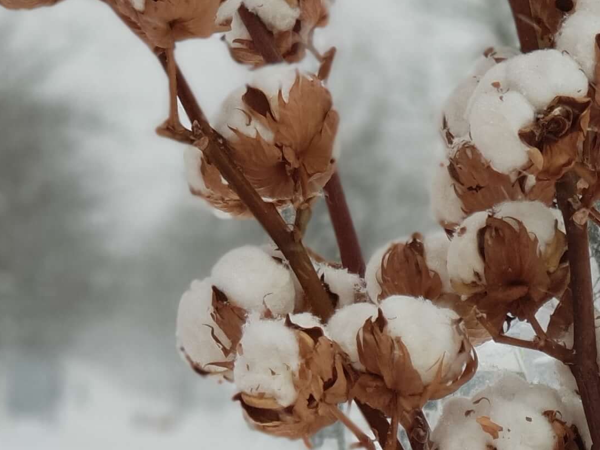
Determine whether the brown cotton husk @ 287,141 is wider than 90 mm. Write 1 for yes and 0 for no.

0

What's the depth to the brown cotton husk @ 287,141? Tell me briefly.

About 829 mm.

